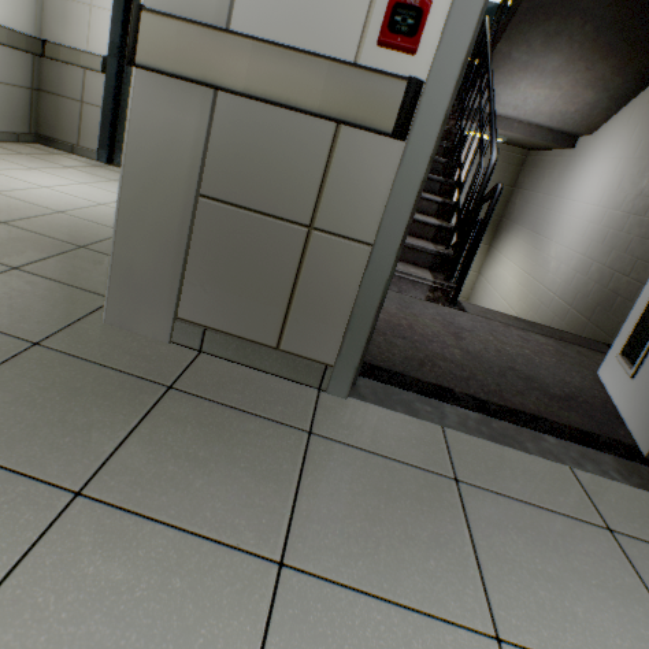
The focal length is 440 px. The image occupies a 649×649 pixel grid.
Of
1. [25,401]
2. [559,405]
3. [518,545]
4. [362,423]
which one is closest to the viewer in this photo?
[25,401]

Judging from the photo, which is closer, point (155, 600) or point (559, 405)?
point (155, 600)

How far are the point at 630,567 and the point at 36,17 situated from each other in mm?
6446

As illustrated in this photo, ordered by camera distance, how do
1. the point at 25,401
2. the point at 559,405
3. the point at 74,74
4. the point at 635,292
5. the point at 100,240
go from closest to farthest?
the point at 25,401
the point at 559,405
the point at 100,240
the point at 635,292
the point at 74,74

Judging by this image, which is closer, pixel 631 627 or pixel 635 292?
pixel 631 627

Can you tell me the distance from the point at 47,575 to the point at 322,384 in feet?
3.50

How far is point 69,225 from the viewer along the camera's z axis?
8.77 feet

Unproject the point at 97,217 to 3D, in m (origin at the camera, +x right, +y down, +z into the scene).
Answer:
(-1.63, -0.78, 2.99)

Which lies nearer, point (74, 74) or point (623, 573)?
point (623, 573)

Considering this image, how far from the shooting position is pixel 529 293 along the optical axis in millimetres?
5588

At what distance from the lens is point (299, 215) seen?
1534 millimetres

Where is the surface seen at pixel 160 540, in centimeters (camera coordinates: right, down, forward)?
(-37, 48, 100)

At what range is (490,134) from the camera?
3201mm

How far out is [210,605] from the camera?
2.98ft

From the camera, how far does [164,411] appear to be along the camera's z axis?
1.38m

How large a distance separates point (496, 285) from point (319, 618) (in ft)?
21.2

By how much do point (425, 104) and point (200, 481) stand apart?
129 centimetres

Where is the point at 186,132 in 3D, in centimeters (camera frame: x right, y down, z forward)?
(-48, -67, 144)

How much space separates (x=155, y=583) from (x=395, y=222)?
1196 millimetres

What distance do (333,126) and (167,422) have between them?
1086 mm

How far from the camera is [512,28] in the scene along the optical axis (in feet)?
13.1

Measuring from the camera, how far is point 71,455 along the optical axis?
1.12m

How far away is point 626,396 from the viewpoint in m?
2.39
